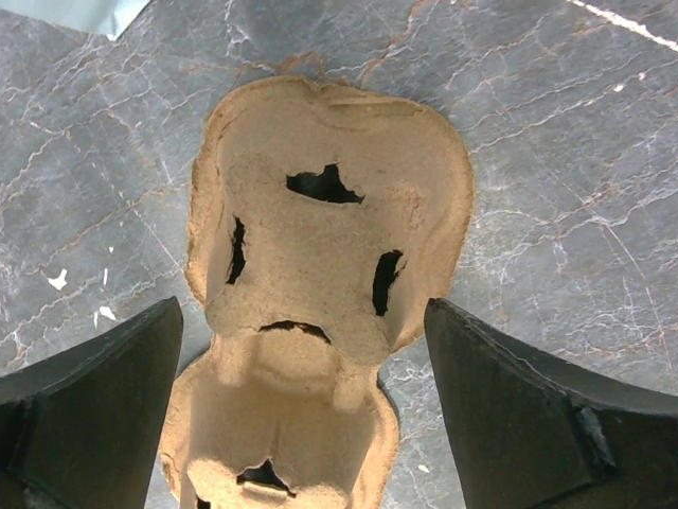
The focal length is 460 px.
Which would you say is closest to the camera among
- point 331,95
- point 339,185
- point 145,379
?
point 145,379

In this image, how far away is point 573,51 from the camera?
154 mm

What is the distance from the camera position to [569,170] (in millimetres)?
166

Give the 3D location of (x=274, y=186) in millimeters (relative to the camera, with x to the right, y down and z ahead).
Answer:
(-18, -19, 128)

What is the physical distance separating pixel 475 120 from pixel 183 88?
4.13 inches

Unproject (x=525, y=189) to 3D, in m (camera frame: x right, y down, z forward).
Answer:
(0.067, -0.023, 0.169)

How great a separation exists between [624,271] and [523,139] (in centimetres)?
6.4

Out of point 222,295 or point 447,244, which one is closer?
point 222,295

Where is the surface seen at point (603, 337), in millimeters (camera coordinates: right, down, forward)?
(103, 33, 185)

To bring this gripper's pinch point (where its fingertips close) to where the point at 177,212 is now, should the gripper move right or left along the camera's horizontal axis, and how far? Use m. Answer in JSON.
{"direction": "left", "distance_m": 0.052}

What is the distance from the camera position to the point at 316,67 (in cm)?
15.9

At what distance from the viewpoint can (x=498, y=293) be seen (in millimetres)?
182

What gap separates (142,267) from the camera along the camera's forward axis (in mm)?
187

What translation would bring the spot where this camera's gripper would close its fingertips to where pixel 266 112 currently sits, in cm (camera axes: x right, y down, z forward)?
(-1.2, -6.4, 0.2)

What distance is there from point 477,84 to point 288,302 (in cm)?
9.7

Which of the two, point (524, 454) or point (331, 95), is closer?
point (524, 454)

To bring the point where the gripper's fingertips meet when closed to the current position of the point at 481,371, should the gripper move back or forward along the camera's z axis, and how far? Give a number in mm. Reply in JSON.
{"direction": "back", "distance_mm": 44}

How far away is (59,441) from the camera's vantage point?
0.073 meters

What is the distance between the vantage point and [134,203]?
178 millimetres

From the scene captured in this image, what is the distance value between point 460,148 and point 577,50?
0.047 m

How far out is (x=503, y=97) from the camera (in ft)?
0.523

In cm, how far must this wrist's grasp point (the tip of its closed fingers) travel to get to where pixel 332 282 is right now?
1.8

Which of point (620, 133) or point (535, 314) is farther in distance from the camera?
point (535, 314)

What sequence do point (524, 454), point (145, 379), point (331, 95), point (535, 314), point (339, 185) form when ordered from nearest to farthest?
point (524, 454)
point (145, 379)
point (339, 185)
point (331, 95)
point (535, 314)

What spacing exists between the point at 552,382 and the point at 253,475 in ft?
0.404

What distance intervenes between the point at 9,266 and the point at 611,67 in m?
0.246

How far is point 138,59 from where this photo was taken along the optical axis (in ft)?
0.529
